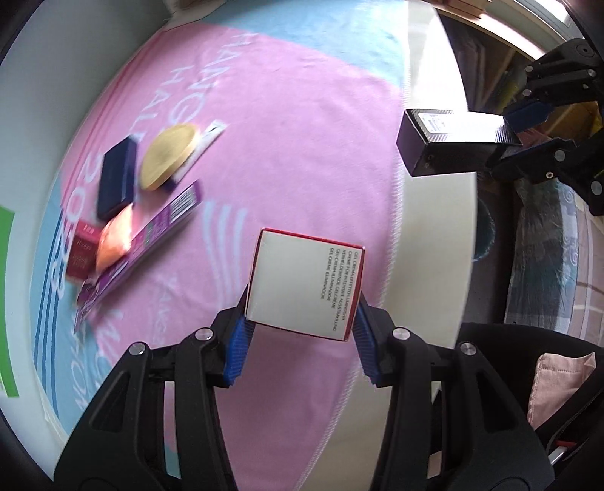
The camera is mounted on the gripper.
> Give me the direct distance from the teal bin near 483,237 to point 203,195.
32.1 inches
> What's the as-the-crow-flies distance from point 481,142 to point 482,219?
29.8 inches
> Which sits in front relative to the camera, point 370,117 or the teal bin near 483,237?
point 370,117
